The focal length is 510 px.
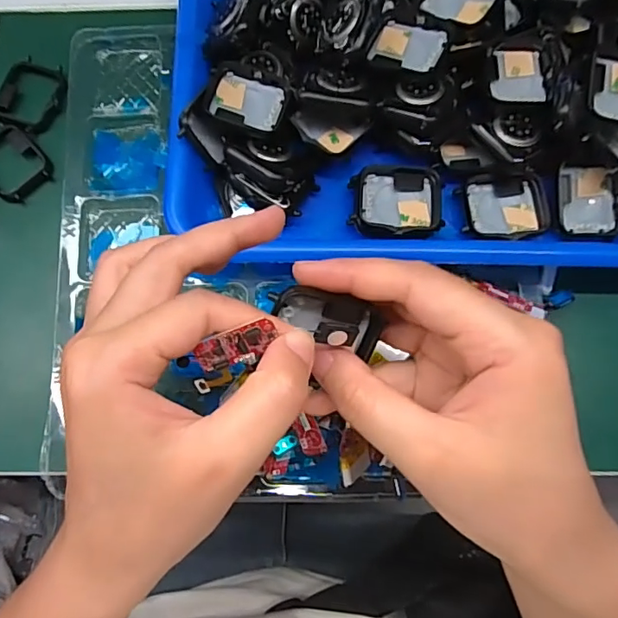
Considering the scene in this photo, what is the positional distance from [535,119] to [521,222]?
0.175ft

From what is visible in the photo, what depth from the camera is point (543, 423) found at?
173mm

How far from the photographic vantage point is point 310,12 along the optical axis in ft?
0.951

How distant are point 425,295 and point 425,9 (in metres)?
0.202

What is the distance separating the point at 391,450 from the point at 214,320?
0.239ft

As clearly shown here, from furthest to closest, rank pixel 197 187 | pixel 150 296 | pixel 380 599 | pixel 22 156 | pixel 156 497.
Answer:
pixel 380 599 > pixel 22 156 > pixel 197 187 > pixel 150 296 > pixel 156 497

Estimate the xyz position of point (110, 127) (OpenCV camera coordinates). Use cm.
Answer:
(-12.3, -11.2, 30.1)

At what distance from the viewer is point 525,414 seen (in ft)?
0.562

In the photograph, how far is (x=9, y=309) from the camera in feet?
0.920

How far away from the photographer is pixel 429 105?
0.274 meters

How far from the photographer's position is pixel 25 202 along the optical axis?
28.3cm

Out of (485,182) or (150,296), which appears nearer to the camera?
(150,296)

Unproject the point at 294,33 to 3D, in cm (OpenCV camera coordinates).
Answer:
(-1.0, -15.4, 28.8)

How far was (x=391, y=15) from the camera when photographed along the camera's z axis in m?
0.290

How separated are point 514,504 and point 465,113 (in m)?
0.204

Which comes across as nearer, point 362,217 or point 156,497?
point 156,497

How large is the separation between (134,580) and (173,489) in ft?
0.119

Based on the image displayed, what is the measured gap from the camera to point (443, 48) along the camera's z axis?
0.919 ft

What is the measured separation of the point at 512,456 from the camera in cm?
17.1

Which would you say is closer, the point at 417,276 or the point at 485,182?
the point at 417,276

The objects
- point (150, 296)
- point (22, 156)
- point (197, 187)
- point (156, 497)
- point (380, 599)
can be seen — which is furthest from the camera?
point (380, 599)

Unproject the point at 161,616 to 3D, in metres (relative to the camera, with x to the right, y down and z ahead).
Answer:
(-0.107, 0.220, 0.355)

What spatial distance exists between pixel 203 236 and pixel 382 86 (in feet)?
0.513
